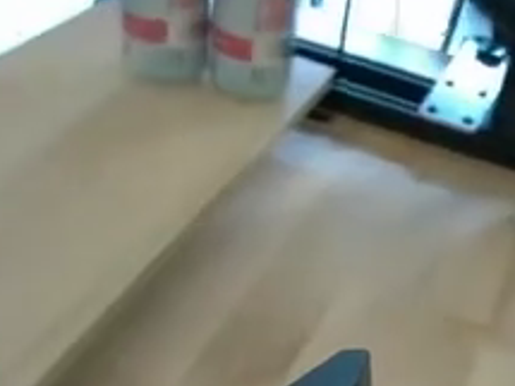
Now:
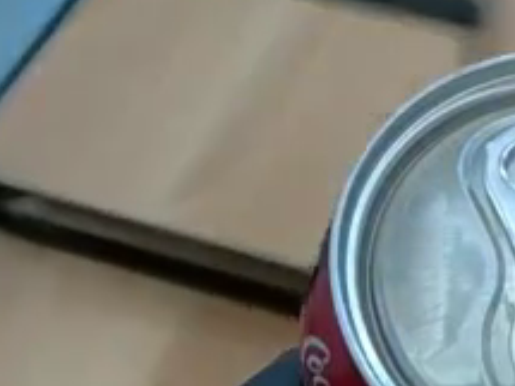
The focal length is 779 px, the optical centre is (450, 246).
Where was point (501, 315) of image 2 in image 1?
out of view
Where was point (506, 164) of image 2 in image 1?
out of view
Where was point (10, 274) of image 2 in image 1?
out of view
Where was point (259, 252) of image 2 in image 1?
out of view
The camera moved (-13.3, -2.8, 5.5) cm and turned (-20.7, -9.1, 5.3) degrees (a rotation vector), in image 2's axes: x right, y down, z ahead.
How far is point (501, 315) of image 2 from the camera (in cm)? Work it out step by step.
In image 1: out of view, so can't triangulate
Depth by eye: about 7.7 cm
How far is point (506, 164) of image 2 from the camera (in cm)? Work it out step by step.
In image 1: out of view, so can't triangulate
Depth by eye: about 8.5 cm
